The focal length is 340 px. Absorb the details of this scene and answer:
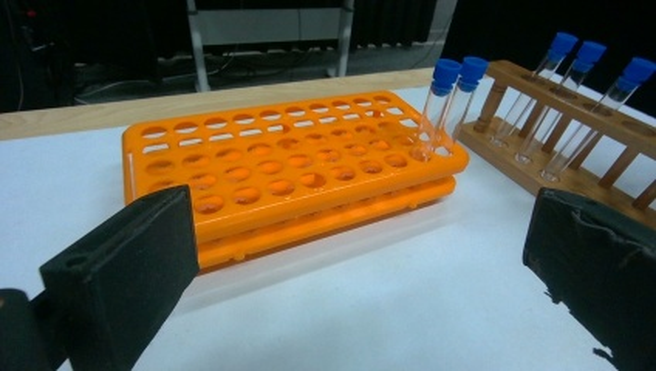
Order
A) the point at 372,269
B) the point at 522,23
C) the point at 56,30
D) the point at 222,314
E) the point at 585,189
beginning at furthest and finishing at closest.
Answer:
the point at 56,30
the point at 522,23
the point at 585,189
the point at 372,269
the point at 222,314

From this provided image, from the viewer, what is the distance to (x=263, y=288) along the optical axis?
214 millimetres

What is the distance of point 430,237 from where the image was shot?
260 millimetres

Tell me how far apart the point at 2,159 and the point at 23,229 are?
96 mm

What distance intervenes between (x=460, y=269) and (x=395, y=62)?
2.272 metres

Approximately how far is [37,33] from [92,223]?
1.719 metres

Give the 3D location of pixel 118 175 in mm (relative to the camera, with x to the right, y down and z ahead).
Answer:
(-176, -9, 280)

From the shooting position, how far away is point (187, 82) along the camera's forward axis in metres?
1.806

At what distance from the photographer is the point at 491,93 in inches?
13.26

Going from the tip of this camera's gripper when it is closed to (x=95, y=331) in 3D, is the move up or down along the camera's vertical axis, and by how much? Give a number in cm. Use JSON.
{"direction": "down", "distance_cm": 1.7}

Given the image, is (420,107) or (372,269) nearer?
(372,269)

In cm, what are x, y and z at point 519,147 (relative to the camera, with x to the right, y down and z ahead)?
(20.0, -4.0, 34.9)

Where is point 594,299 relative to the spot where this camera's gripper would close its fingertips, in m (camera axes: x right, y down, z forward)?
(0.045, 0.016, -0.046)

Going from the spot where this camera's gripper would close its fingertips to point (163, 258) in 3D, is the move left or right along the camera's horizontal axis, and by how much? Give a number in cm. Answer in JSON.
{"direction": "left", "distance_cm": 4.5}

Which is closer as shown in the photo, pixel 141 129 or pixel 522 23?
pixel 141 129

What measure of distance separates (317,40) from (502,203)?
219.8cm

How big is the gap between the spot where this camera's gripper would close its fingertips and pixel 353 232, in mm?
146

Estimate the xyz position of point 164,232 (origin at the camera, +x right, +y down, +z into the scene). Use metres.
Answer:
(-0.035, 0.010, 0.072)

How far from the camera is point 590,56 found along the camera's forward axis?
0.263 m

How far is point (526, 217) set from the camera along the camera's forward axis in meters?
0.288

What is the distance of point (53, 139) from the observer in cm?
30.6

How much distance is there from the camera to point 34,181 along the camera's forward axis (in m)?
0.264

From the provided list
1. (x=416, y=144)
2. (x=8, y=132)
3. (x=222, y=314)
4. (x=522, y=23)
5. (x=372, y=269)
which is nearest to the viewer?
(x=222, y=314)

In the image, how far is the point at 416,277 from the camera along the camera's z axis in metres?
0.231

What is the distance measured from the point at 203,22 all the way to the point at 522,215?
1604 mm

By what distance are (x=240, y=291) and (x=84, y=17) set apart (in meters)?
1.837

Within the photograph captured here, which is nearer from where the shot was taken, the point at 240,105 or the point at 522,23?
the point at 240,105
